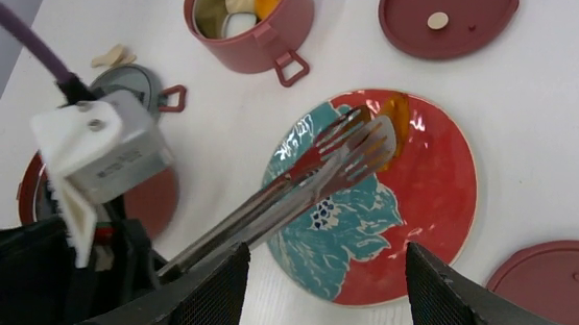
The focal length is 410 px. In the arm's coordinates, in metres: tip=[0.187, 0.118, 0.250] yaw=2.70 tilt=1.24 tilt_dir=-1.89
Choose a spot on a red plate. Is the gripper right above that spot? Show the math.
Red plate: pixel (351, 266)
Spot straight below the gripper: (417, 301)
Gap right in the picture ~ -0.058 m
Gap up in the picture ~ 0.032 m
Picture right, in the arm's axes = (cos(yaw), sin(yaw)) = (cos(2.70), sin(2.70)) = (-0.904, 0.427)
Picture up, in the arm's axes = (-sin(yaw), cos(yaw)) = (-0.427, -0.904)
Move = gap right * picture right + gap up * picture up = -0.058 * (-0.904, 0.427) + 0.032 * (-0.427, -0.904) = (0.039, -0.054) m
Target = tip + move = (0.187, 0.118) + (0.039, -0.054) = (0.226, 0.064) m
Distance to move = sqrt(0.039**2 + (-0.054)**2) = 0.067 m
Lined up (within 0.02 m)? 0.067 >= 0.02, so no
